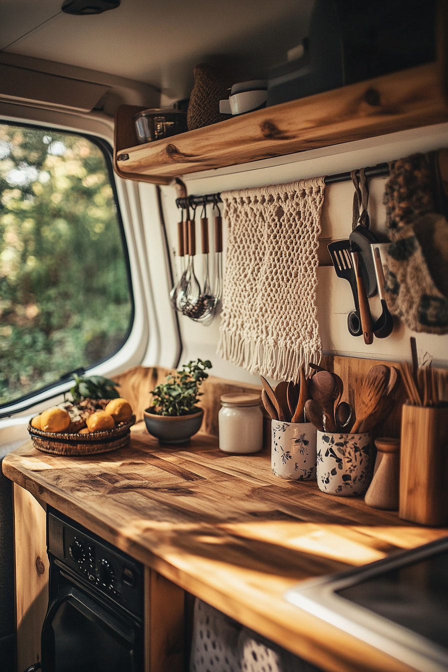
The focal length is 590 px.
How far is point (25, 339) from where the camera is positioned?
3576mm

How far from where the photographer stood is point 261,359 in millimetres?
1718

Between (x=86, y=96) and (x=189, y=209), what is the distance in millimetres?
485

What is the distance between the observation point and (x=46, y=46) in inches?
65.3

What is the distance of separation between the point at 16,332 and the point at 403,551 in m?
3.03

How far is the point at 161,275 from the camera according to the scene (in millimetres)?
2162

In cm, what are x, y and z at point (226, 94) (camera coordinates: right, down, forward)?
(1, -62, 151)

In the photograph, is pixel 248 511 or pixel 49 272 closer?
pixel 248 511

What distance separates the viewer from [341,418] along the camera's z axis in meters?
1.37

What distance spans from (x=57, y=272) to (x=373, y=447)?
123 inches

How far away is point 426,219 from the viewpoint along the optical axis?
45.0 inches

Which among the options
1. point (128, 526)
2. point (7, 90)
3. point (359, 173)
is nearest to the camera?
point (128, 526)

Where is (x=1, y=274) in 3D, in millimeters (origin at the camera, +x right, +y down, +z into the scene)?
(-1435, -396, 3822)

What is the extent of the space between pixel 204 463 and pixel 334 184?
31.5 inches

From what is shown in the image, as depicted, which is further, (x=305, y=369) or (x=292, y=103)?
(x=305, y=369)

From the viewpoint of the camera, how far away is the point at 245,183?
1756mm

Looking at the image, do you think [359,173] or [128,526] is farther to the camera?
[359,173]

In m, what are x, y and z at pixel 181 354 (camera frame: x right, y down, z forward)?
(-0.15, 0.07, 2.12)

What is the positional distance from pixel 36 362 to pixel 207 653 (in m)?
2.69

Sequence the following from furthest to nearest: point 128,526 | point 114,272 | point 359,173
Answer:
point 114,272, point 359,173, point 128,526

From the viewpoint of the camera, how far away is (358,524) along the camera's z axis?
1151 millimetres

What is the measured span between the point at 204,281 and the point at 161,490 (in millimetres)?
794

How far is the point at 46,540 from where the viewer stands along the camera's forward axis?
149 cm
